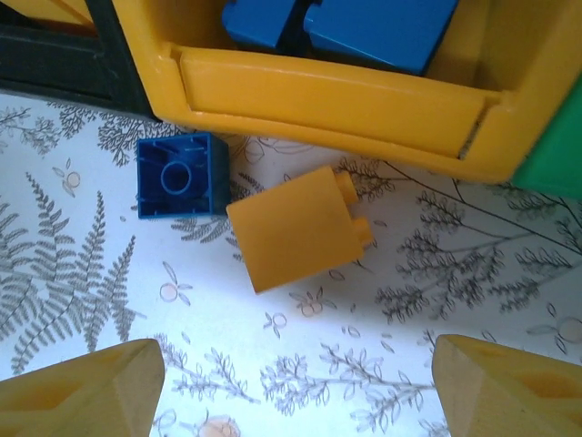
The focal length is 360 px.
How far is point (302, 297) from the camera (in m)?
0.147
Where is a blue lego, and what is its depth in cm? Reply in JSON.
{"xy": [183, 170], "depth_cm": 14.4}
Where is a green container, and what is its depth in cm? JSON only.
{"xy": [550, 170], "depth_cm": 9.6}
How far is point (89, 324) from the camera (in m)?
0.167
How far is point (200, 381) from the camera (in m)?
0.155
